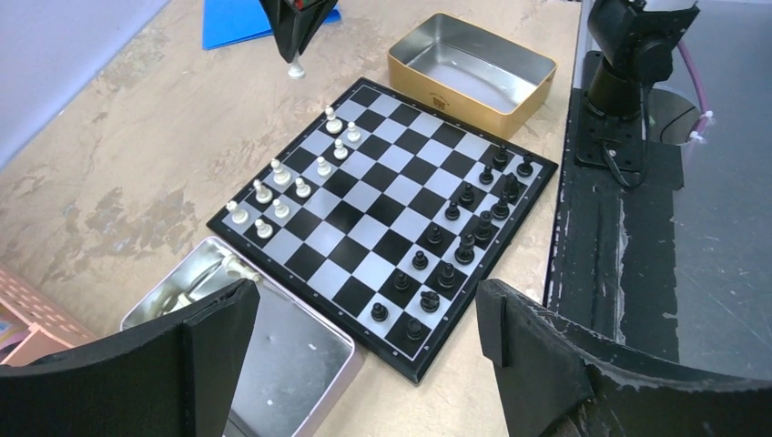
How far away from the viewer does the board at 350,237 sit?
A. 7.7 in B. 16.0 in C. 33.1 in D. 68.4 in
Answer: B
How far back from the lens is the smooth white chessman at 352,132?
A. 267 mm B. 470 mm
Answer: B
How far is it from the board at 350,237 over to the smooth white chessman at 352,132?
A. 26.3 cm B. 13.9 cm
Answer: B
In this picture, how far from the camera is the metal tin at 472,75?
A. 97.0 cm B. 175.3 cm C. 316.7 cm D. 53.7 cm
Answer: D
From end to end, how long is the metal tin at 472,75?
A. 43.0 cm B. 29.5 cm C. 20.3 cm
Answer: C
